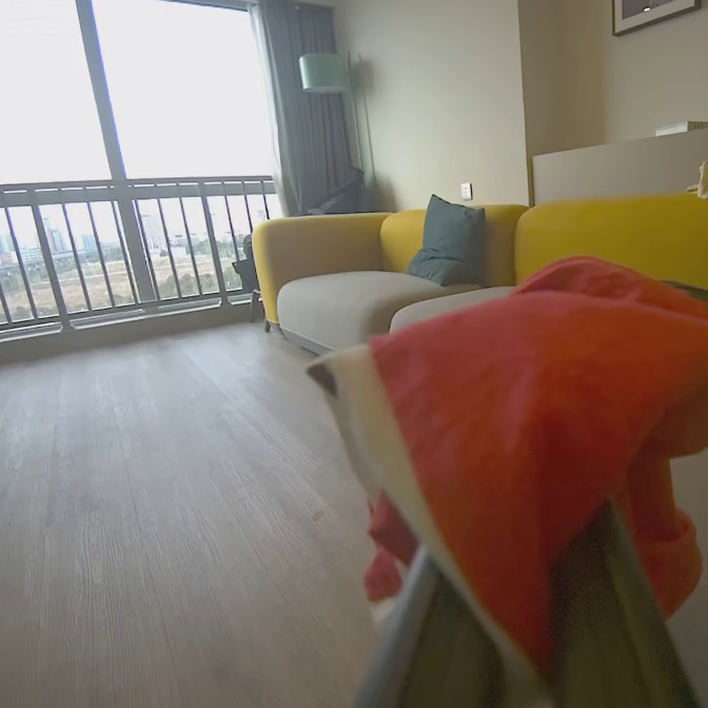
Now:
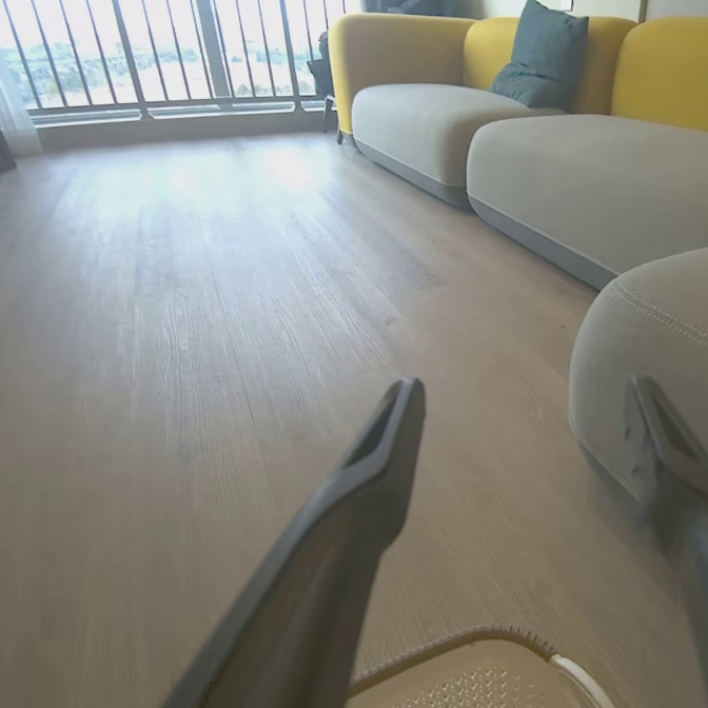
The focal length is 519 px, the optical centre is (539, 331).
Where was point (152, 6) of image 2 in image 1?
[77, 227]
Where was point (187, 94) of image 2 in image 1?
[110, 302]
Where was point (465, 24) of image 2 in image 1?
[379, 218]
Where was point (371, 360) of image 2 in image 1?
[297, 565]
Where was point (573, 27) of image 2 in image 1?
[472, 217]
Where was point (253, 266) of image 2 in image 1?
[174, 476]
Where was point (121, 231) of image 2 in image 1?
[34, 455]
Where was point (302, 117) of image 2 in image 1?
[229, 311]
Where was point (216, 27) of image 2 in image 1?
[141, 240]
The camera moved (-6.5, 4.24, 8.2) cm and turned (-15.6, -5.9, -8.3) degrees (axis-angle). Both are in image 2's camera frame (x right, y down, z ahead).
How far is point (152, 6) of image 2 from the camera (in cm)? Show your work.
Match in image 1: (77, 227)
Lens distortion: too large to triangulate
Depth: about 258.7 cm
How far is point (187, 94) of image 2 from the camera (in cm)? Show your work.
Match in image 1: (110, 302)
Lens distortion: too large to triangulate
Depth: about 284.2 cm
